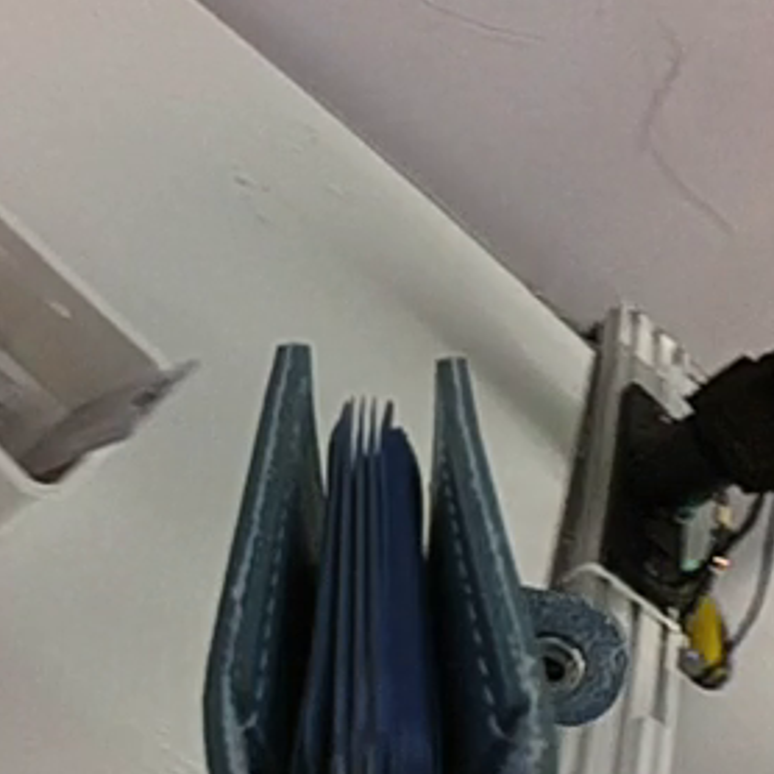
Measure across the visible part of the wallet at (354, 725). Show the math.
Real size: about 2.3 cm
Edge pixels: (204, 725), (552, 725)
Size in pixels = 552 - 204 = 348 px
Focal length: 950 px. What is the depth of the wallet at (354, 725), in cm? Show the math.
Distance from the camera = focal length * real size / size in pixels = 950 * 2.3 / 348 = 6.3 cm
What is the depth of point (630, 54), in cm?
67.0
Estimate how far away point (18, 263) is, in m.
0.38
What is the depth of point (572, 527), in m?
0.62
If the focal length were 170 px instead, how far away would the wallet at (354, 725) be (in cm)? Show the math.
Distance from the camera = focal length * real size / size in pixels = 170 * 2.3 / 348 = 1.1 cm
